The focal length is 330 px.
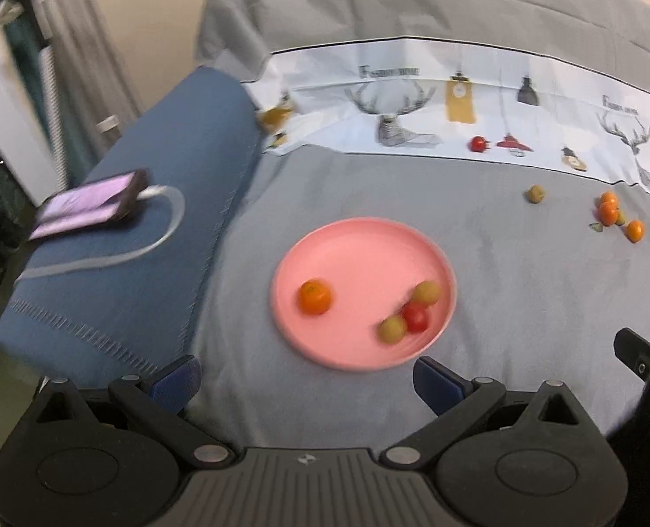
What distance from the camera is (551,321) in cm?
31.1

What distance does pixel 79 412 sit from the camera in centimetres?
6.1

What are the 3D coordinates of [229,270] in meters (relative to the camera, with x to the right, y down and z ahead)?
(-0.115, 0.008, 0.382)

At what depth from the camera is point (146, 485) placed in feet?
0.139

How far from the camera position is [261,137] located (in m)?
0.593

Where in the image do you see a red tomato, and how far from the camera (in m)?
[477,143], 0.516 m

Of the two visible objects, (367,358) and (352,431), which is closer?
(352,431)

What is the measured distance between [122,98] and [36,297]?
2.756ft

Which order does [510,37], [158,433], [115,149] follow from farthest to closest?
[510,37]
[115,149]
[158,433]

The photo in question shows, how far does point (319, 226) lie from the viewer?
44.1cm

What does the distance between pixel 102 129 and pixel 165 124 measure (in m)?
0.419

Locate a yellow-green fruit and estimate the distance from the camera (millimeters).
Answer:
[535,194], 428 millimeters

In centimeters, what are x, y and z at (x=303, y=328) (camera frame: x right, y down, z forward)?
(-2.3, 6.8, 33.9)

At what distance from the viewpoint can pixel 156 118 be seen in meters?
0.418

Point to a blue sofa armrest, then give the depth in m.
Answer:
(142, 301), 0.260 m

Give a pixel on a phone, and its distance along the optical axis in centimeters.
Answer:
(89, 202), 27.0 centimeters

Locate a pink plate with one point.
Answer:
(362, 245)

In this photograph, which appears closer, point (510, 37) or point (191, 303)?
point (191, 303)

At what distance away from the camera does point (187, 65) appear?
763mm

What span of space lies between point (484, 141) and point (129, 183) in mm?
554

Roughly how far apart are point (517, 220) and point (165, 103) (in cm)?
58.8

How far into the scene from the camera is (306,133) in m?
0.603

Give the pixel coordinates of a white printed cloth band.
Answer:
[450, 101]
